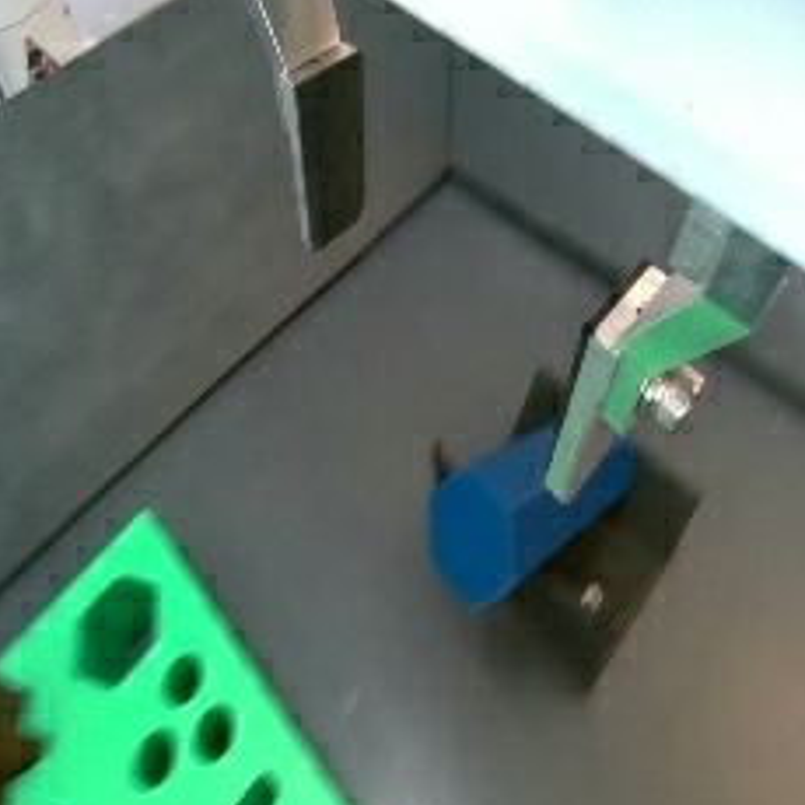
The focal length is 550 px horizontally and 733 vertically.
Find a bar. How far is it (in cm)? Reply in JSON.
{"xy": [526, 505], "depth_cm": 24.0}
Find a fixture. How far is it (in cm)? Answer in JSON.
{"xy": [631, 582], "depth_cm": 33.6}
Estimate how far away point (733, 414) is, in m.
0.39
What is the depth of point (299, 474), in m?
0.41
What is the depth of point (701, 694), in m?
0.31
